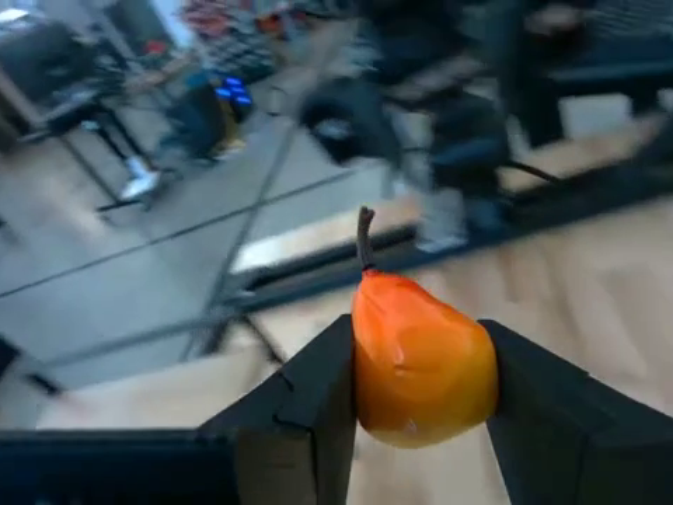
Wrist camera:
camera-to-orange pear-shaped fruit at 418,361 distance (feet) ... 0.3
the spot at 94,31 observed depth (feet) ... 12.5
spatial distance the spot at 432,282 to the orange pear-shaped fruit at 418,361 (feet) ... 1.5
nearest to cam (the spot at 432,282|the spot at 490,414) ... spot at 490,414
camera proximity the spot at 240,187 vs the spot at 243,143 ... spot at 240,187
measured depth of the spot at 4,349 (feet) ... 9.3
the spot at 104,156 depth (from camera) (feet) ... 14.4
